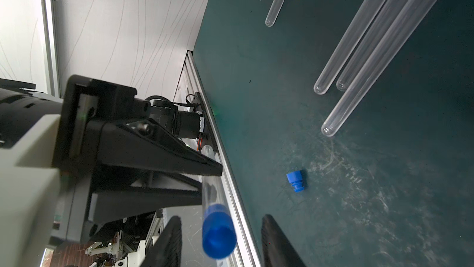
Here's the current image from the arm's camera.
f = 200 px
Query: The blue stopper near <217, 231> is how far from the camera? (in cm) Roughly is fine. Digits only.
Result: 9
